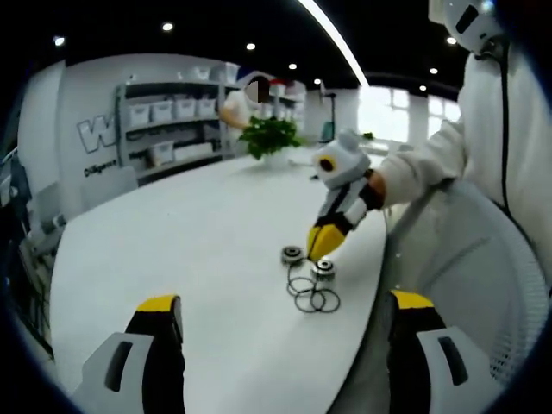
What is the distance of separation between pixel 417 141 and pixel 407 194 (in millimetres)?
5048

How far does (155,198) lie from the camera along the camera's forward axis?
65.0cm

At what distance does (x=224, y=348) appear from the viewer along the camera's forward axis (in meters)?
0.167

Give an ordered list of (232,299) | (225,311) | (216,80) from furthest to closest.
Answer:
(216,80)
(232,299)
(225,311)

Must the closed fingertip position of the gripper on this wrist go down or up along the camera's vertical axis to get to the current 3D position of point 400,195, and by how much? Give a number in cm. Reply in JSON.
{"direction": "up", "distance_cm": 8.8}

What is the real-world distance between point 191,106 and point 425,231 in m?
2.511

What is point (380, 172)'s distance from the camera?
0.268 meters

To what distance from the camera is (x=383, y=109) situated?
3813 mm

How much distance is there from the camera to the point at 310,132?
4828 mm

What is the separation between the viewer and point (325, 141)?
2.118m

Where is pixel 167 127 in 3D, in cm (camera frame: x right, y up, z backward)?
(-155.8, 116.3, -197.9)

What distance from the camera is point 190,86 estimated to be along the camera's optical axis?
1.822m

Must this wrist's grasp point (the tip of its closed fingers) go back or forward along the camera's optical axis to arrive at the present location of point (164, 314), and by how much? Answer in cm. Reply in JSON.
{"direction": "back", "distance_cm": 4.7}

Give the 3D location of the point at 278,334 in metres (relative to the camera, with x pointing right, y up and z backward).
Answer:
(-0.003, -0.152, -0.191)

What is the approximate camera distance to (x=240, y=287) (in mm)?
263

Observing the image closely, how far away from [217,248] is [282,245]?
0.133 meters

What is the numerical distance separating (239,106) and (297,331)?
1715 mm

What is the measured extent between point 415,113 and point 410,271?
527.8cm

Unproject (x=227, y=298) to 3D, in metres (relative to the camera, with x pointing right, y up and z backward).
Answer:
(-0.079, -0.129, -0.242)

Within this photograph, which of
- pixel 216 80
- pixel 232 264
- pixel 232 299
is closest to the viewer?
pixel 232 299

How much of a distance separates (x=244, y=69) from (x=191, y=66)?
1230 mm

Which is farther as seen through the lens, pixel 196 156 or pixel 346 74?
pixel 346 74

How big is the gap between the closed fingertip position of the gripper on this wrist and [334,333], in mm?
134

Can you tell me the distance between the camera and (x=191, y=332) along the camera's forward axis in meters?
0.181

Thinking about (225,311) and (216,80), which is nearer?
(225,311)

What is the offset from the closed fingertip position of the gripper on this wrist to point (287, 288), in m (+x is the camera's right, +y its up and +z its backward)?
(0.007, -0.059, -0.148)
